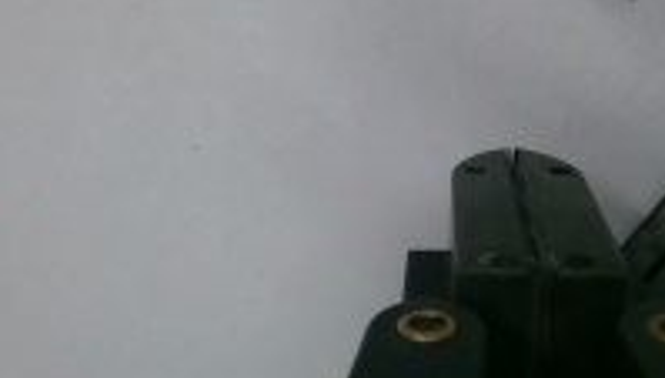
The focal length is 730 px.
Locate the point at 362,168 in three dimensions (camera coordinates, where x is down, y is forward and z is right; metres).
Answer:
(-0.003, 0.117, 0.005)

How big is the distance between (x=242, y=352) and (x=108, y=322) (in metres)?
0.02

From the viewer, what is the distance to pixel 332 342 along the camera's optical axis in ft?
0.36

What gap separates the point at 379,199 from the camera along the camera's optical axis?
115 millimetres

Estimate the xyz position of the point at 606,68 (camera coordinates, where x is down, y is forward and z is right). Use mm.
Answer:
(-19, 111, 44)

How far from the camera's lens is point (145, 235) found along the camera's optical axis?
12.3cm

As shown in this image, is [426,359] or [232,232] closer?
[426,359]

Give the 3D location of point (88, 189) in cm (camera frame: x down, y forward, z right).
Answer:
(0.0, 12.7, -4.0)

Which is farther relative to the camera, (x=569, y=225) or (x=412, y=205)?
(x=412, y=205)

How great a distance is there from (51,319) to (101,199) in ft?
0.07

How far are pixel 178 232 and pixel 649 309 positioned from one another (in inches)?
3.00

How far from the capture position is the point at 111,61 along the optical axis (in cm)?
13.2

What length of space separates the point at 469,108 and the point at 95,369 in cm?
7.1

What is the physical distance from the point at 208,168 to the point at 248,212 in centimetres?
1.0

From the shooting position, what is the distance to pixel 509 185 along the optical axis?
0.09 meters

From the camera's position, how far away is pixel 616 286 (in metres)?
0.07

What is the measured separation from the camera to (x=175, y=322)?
0.387 feet

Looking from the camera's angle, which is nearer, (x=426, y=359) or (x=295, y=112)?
(x=426, y=359)

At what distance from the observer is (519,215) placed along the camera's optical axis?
0.269ft

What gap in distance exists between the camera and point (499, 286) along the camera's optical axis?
2.87 inches
